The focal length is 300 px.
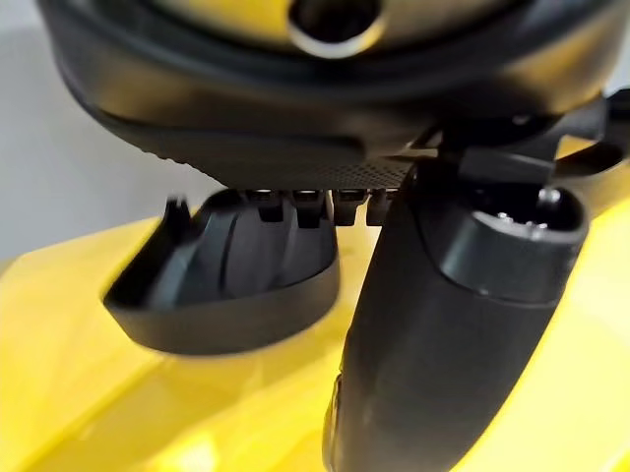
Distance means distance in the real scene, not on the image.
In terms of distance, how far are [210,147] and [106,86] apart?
0.063 ft

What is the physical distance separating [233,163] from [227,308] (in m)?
0.09

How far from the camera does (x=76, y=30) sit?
4.3 centimetres

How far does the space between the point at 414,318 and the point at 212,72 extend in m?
0.06

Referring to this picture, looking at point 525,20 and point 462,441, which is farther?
point 462,441

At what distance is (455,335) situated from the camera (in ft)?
0.20

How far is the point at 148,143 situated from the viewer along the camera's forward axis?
65mm

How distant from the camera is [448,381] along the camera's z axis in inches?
2.58

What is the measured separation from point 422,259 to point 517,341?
0.082ft

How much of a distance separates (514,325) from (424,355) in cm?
1.9

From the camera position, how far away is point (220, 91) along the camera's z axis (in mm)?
52

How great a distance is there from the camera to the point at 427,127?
0.177 ft

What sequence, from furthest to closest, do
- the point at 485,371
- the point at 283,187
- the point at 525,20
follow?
the point at 283,187
the point at 485,371
the point at 525,20

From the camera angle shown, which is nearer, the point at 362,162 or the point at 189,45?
the point at 189,45

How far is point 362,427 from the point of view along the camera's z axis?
0.08m

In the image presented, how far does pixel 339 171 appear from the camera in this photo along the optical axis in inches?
2.98

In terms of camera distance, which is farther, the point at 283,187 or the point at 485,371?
the point at 283,187

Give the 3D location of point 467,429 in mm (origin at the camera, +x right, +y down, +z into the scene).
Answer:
(32, 43, 70)

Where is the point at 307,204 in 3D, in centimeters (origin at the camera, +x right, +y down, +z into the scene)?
(-0.9, -1.8, 11.9)

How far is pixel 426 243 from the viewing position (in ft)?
0.20

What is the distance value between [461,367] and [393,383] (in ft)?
0.05

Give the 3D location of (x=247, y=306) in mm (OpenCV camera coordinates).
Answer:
(-41, 29, 147)

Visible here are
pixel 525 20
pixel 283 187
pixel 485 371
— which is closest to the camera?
pixel 525 20
